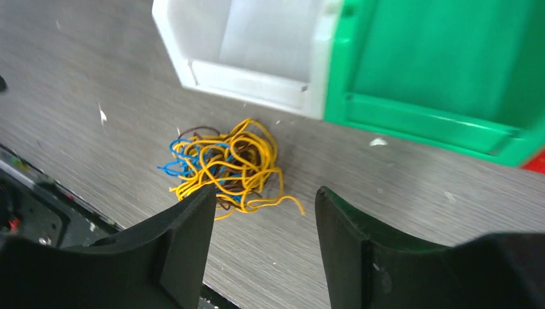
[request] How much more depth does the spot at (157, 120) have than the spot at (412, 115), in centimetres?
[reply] 11.1
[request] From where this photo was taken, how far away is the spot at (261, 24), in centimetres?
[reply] 23.6
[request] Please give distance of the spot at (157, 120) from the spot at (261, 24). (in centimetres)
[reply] 13.6
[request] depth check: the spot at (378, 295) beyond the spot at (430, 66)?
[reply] No.
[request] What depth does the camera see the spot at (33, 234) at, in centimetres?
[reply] 33.1
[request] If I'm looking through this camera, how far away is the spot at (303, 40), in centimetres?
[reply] 22.7
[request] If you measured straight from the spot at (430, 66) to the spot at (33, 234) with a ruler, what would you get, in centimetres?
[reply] 45.1
